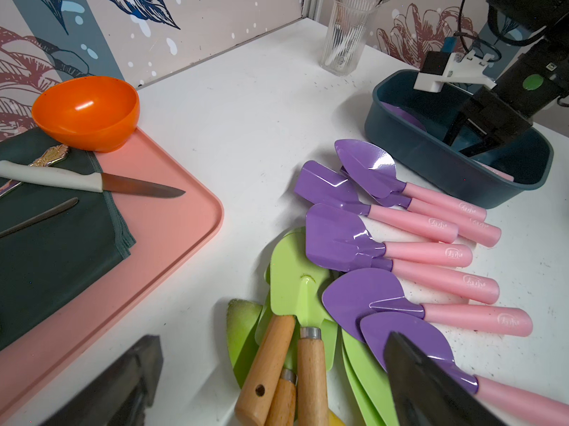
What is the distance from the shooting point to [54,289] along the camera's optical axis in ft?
0.697

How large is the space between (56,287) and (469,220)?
1.481 feet

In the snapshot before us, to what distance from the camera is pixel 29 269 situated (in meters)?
0.219

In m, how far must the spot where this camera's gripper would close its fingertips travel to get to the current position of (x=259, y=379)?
0.103

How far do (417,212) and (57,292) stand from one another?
401 mm

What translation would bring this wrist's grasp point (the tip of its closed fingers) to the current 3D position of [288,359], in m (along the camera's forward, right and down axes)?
(0.104, 0.008, 0.065)

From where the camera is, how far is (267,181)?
13.03 inches

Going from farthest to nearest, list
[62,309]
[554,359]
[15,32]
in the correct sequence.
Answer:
1. [15,32]
2. [554,359]
3. [62,309]

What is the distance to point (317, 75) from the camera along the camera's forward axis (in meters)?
0.504

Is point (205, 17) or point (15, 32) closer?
point (15, 32)

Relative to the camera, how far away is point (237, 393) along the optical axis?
0.202 metres

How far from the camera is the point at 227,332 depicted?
207 millimetres

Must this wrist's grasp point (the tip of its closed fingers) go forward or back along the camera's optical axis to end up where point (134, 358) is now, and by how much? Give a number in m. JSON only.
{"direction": "back", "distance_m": 0.019}

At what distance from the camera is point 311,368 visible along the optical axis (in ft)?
0.625

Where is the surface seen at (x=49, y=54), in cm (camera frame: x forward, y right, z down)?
(32.5, -34.1, -21.5)

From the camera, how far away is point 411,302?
272 millimetres

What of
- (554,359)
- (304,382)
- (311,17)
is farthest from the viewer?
(311,17)

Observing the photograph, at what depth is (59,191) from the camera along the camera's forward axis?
26.5 cm

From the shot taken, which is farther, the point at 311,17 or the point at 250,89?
the point at 311,17

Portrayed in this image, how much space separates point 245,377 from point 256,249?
0.117m

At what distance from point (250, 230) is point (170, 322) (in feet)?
0.391

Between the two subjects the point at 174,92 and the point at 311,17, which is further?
the point at 311,17

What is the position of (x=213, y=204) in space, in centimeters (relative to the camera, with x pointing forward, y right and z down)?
(29.2, -8.8, -1.0)

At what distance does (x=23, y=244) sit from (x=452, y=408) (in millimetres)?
349

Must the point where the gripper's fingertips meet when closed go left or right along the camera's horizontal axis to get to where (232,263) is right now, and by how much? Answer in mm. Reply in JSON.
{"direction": "left", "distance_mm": 54}

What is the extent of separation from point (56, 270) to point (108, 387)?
0.233 meters

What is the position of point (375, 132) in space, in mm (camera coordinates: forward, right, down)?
(373, 139, -117)
